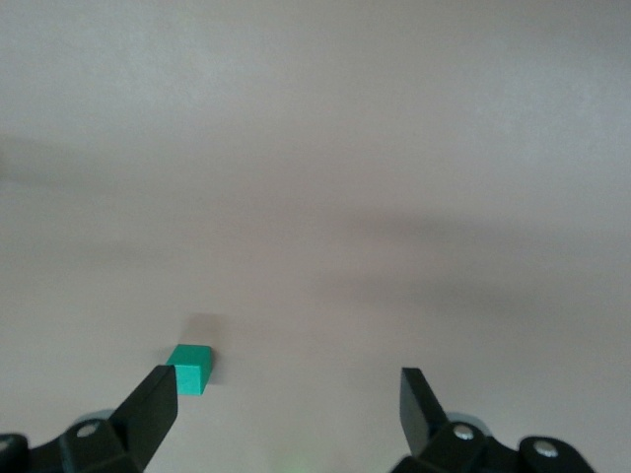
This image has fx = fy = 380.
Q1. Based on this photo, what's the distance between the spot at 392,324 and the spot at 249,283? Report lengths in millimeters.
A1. 215

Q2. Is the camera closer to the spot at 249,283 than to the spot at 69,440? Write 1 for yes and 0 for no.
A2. 0

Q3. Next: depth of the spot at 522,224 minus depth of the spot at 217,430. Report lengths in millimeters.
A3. -90

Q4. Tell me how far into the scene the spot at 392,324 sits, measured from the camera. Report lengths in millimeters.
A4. 556

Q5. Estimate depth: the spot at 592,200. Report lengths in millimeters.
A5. 508

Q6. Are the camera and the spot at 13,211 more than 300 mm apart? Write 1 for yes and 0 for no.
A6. 1

